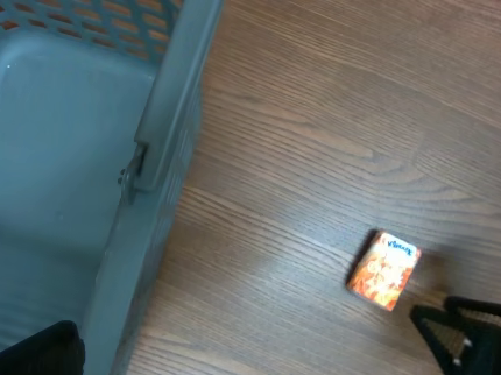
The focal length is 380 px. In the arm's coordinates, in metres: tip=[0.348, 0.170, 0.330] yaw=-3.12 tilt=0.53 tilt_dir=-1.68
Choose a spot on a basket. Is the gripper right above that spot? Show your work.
Basket: at (49, 85)
Where the gripper would land: (246, 259)
Offset right in the picture ≈ -0.216 m
Offset up in the picture ≈ 0.189 m
Picture right, in the arm's axes = (cos(yaw), sin(yaw)) = (cos(-3.12), sin(-3.12)) = (-1.000, -0.022)
Picture up, in the arm's axes = (-sin(yaw), cos(yaw)) = (0.022, -1.000)
Move = offset right · picture right + offset up · picture up = -0.216 · (-1.000, -0.022) + 0.189 · (0.022, -1.000) = (0.220, -0.184) m
New position = tip + move = (0.348, 0.170) + (0.220, -0.184) = (0.568, -0.014) m
Distance to move = √(0.220² + (-0.184)²) = 0.287 m
Lined up (within 0.02 m)? 0.287 ≥ 0.02, so no
